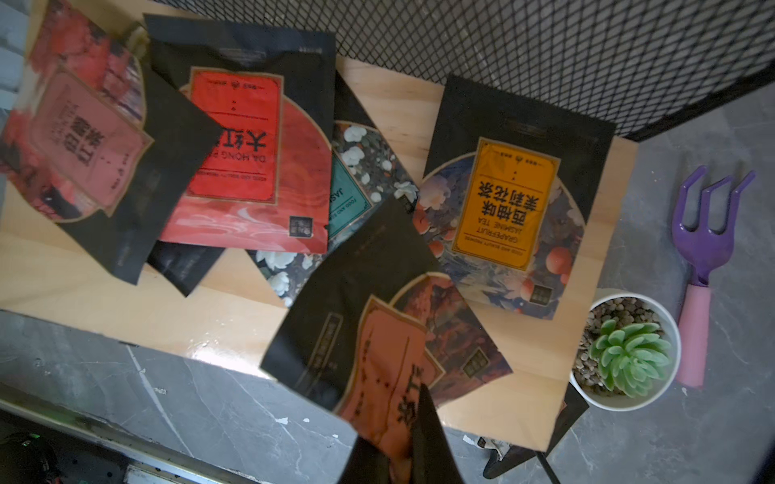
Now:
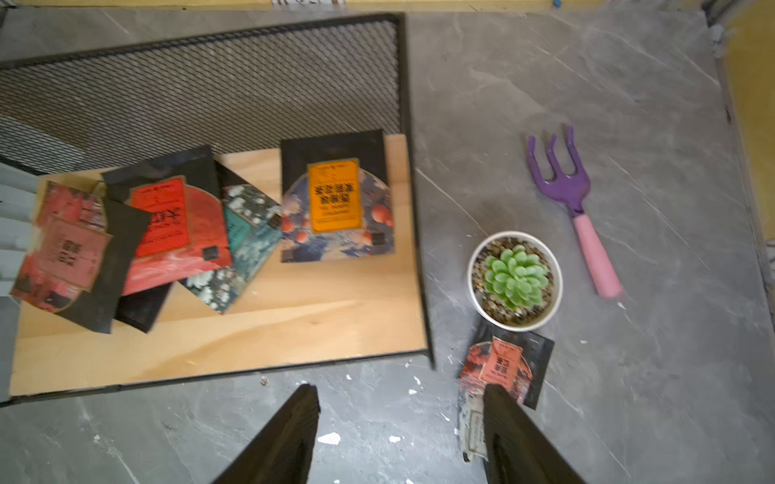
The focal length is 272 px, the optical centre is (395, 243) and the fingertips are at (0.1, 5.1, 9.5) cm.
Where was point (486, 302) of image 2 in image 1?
[575, 361]
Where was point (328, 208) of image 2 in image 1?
[489, 224]
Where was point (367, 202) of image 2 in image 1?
[548, 237]
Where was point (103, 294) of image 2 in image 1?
[132, 229]
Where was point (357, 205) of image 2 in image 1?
[532, 236]
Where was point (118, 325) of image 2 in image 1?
[149, 271]
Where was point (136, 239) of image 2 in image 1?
[193, 165]
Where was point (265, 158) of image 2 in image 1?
[412, 95]
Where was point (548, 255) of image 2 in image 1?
[673, 336]
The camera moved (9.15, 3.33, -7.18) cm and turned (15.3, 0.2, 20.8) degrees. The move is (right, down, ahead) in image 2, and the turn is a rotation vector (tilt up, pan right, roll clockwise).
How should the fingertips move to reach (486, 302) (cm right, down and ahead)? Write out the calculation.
In image 1: (575, 361)
Lens distortion: small
Corrected for the turn = (575, 361) rotated by (-15.3, -0.2, -20.8) degrees = (645, 371)
Shift in x = 645 − 486 = 159 px
Pixels from centre = 645 − 395 = 250 px
Depth = (focal length × move right − pixels from centre × move ahead) ÷ shift = (272 × 9.15 − 250 × (-7.18)) ÷ 159 = (2488.8 − (-1795)) ÷ 159 = 4283.8 ÷ 159 = 26.9 cm
Right of the camera ≈ 8.9 cm
Down from the camera ≈ 5.5 cm
Offset = (right, down, depth) − fingertips = (8.9, 5.5, 26.9) − (0.1, 5.1, 9.5) = (8.8, 0.4, 17.4) cm
Between the fingers? no
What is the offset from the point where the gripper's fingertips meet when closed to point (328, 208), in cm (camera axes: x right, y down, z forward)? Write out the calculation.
In image 1: (489, 224)
Lens distortion: small
Corrected for the turn = (489, 224) rotated by (-15.3, -0.2, -20.8) degrees = (488, 263)
Shift in x = 488 − 328 = 160 px
Pixels from centre = 488 − 395 = 93 px
Depth = (focal length × move right − pixels from centre × move ahead) ÷ shift = (272 × 9.15 − 93 × (-7.18)) ÷ 160 = (2488.8 − (-667.74)) ÷ 160 = 3156.54 ÷ 160 = 19.7 cm
Right of the camera ≈ -4.9 cm
Down from the camera ≈ -2.3 cm
Offset = (right, down, depth) − fingertips = (-4.9, -2.3, 19.7) − (0.1, 5.1, 9.5) = (-5.0, -7.4, 10.2) cm
Between the fingers? no
